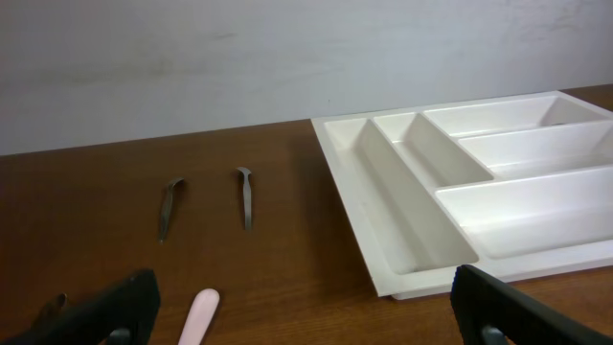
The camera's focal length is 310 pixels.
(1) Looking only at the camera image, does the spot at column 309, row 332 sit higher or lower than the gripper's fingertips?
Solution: In the camera image, the spot at column 309, row 332 appears lower than the gripper's fingertips.
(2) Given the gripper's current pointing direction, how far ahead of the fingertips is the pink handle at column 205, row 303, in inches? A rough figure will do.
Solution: Roughly 5in ahead of the tips.
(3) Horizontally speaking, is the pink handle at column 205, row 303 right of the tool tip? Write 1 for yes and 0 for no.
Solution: 0
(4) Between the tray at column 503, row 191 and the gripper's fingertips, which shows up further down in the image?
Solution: In the image, the gripper's fingertips appear further down.
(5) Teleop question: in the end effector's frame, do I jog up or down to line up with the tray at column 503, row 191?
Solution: Move down.
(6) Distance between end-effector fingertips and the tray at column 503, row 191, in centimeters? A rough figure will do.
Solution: About 32cm straight-line.
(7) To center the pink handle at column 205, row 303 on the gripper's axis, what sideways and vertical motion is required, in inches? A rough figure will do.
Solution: You'd move 4in to the left and 6in down.
